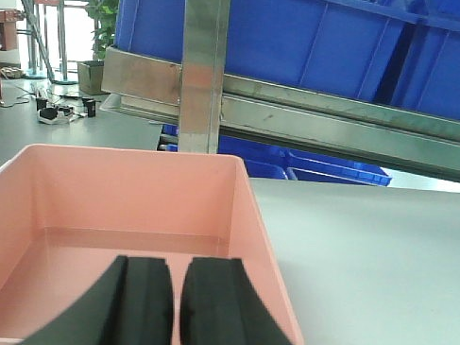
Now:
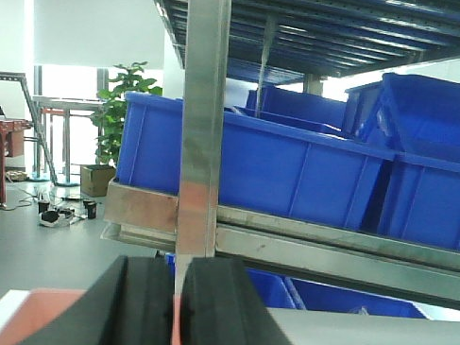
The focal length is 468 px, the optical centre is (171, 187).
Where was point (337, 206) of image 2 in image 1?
[351, 74]
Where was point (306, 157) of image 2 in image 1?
[322, 19]
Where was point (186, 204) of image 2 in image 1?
[190, 72]
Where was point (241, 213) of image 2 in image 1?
[248, 82]
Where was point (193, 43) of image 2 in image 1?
out of view
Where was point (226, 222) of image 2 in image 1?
[232, 92]
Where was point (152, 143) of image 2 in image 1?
[153, 3]
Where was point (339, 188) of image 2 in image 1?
[355, 54]
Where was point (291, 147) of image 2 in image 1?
[306, 7]
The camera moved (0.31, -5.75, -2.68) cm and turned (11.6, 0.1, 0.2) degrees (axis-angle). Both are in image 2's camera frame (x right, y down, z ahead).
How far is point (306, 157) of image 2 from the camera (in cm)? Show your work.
In image 1: (322, 19)
Lens distortion: small
With the camera's turn undone = (322, 19) rotated by (-11.6, -0.1, -0.2) degrees = (313, 120)
Parallax in y = 120 − 157 = -37 px
Pixels from centre = 120 − 187 = -67 px
Depth = (focal length × move down − pixels from centre × move ahead) / parallax = (468 × (-5.75) − (-67) × (-2.68)) / (-37) = (-2691 − 179.56) / (-37) = -2870.56 / (-37) = 77.6 cm
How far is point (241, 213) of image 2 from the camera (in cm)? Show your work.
In image 1: (248, 82)
Lens distortion: small
With the camera's turn undone = (248, 82) rotated by (-11.6, -0.1, -0.2) degrees = (245, 178)
Parallax in y = 178 − 213 = -35 px
Pixels from centre = 178 − 187 = -9 px
Depth = (focal length × move down − pixels from centre × move ahead) / parallax = (468 × (-5.75) − (-9) × (-2.68)) / (-35) = (-2691 − 24.12) / (-35) = -2715.12 / (-35) = 77.6 cm
